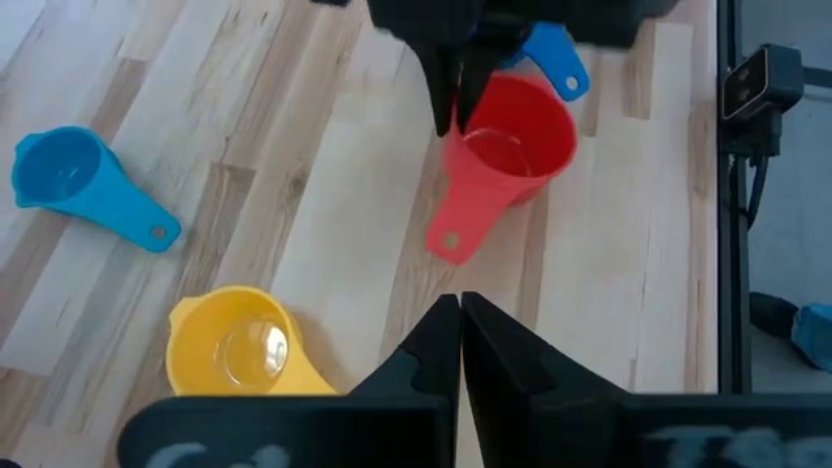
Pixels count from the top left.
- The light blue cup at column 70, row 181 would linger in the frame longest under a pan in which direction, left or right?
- left
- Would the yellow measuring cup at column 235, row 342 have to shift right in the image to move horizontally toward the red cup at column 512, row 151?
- yes
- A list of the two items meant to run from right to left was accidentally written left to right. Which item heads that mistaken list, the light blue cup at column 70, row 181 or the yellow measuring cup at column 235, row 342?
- the light blue cup
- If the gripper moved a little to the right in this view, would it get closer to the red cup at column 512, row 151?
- yes
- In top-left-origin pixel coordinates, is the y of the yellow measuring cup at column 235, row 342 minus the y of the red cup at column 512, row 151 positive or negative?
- positive
